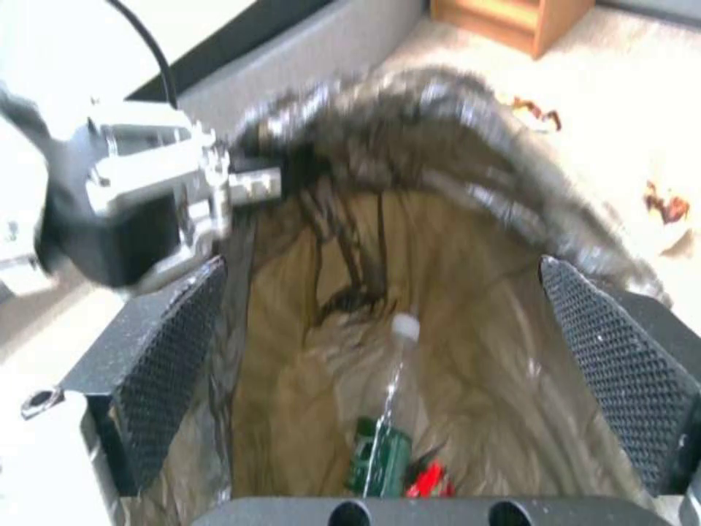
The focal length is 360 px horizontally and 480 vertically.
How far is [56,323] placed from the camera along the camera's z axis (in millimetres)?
742

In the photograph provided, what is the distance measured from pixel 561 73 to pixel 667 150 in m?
0.304

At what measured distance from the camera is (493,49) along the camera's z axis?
1.063 metres

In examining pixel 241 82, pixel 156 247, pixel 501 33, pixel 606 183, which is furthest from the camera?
pixel 501 33

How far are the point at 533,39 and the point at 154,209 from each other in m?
1.124

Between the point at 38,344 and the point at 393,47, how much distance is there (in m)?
1.096

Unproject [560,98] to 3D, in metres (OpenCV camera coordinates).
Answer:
(0.530, -0.313, 0.897)

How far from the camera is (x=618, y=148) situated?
0.776 m

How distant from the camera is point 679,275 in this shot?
1.966 ft

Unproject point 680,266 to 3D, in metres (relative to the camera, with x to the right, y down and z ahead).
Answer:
(0.566, 0.004, 0.607)

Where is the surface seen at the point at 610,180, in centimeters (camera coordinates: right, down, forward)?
(54.0, -13.0, 73.5)

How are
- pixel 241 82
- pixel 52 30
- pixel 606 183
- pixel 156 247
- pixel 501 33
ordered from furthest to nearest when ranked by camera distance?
1. pixel 501 33
2. pixel 241 82
3. pixel 606 183
4. pixel 52 30
5. pixel 156 247

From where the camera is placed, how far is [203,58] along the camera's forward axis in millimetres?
821

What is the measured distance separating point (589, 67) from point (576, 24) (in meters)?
0.185

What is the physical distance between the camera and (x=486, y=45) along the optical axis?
1079mm

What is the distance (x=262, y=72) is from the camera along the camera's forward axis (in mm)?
889

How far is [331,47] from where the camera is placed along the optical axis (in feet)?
3.193

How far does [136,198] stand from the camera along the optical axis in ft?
0.438

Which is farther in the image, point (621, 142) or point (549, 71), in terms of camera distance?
point (549, 71)

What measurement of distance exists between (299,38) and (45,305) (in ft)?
2.453

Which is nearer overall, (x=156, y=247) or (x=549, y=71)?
(x=156, y=247)

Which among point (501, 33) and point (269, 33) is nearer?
point (269, 33)

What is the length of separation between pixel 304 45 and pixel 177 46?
0.309 meters
